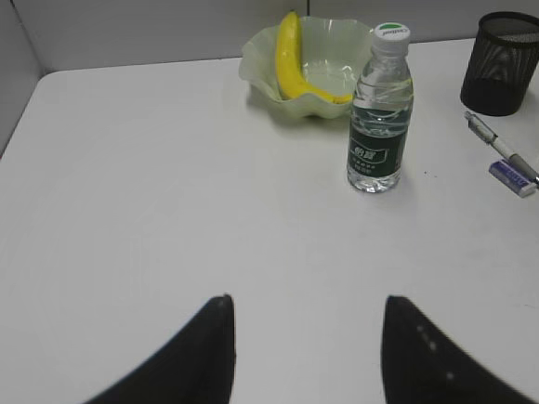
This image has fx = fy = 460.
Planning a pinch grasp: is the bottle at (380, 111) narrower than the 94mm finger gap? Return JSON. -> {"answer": true}
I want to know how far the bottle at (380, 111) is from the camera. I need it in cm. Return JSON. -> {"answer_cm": 41.9}
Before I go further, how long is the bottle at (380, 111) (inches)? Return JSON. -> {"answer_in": 6.7}
